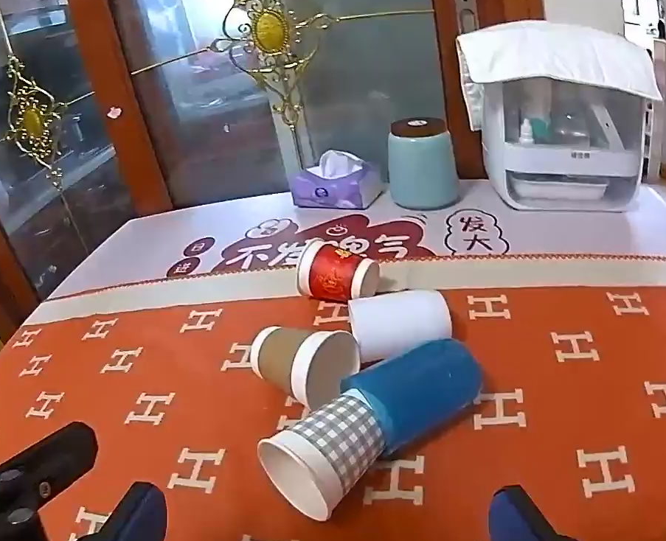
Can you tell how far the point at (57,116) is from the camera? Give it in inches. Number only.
36.6
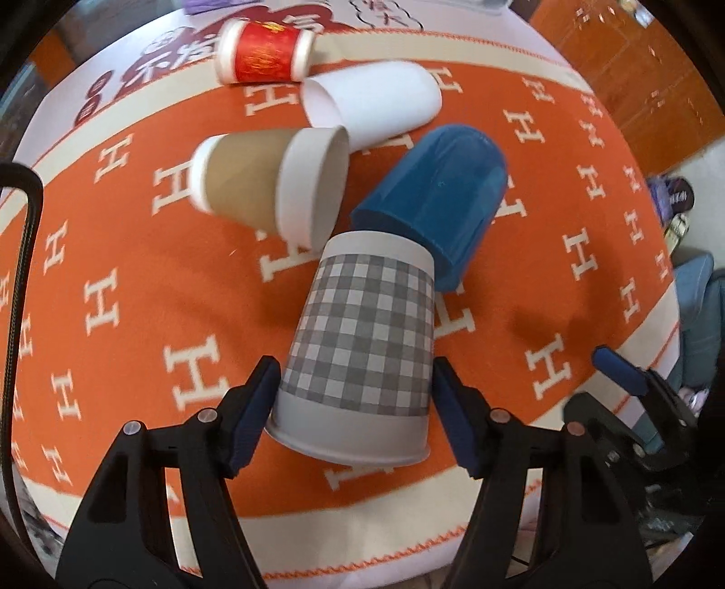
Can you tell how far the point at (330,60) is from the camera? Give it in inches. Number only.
8.6
